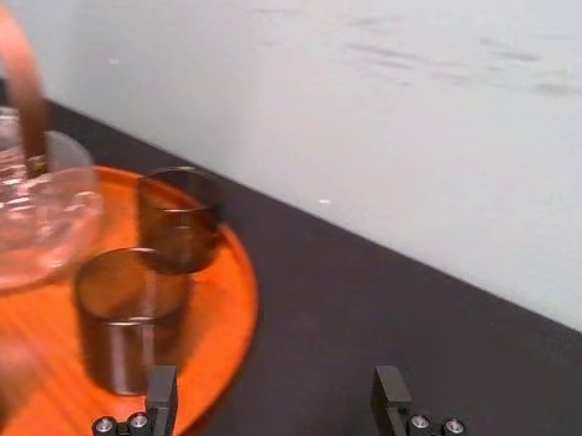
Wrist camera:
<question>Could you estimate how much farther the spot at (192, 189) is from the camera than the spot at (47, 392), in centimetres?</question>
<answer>12.4 cm</answer>
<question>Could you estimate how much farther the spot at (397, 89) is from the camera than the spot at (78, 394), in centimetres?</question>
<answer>14.4 cm</answer>
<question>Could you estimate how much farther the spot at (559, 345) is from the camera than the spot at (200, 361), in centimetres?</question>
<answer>7.6 cm</answer>
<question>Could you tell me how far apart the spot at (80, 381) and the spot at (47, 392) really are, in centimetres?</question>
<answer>1.9 cm</answer>
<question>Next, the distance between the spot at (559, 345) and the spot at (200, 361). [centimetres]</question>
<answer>27.0 cm</answer>
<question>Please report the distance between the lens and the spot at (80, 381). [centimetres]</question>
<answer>27.2 cm</answer>
